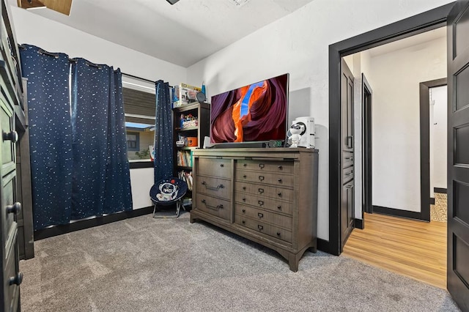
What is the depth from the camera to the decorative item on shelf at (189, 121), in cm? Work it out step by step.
Opposite edges: (179, 121), (198, 121)
True size across the view ≈ 30.5 cm
Size in the image = 198 - 179 = 19 px
Focal length ≈ 210 px
Depth = focal length · true size / size in the image = 210 · 30.5 / 19 = 337.1 cm
